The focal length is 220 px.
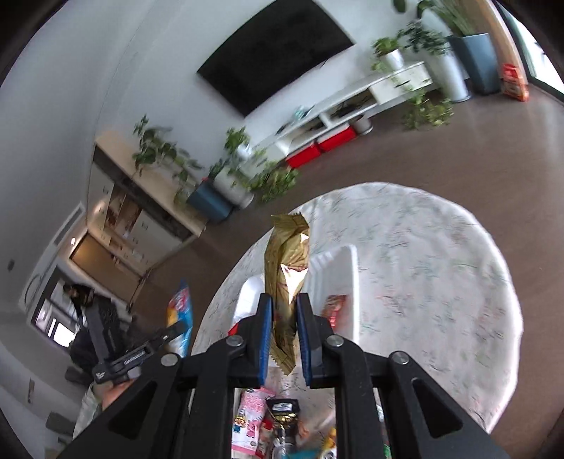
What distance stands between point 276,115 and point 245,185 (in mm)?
817

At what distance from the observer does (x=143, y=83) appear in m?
1.593

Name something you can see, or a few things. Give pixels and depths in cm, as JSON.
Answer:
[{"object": "gold foil snack packet", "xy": [287, 268], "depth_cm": 11.3}]

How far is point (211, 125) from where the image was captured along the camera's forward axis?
2.025 metres

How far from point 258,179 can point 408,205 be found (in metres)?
1.955

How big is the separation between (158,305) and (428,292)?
323.2 centimetres

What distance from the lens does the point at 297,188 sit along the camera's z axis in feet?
6.022

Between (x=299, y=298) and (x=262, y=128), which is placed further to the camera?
(x=262, y=128)

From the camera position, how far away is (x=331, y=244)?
1.360 ft

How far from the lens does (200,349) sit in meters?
0.479

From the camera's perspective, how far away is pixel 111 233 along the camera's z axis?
381.0cm

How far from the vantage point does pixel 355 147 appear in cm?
161.4

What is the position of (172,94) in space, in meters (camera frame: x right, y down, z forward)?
(-1.226, -1.683, 1.743)

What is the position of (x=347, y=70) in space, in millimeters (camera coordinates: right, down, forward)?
(572, -1549, 1386)

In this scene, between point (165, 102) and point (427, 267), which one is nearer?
point (427, 267)

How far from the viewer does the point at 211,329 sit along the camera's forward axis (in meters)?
0.500

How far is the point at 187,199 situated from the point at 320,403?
2701mm

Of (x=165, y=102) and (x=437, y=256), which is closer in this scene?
(x=437, y=256)
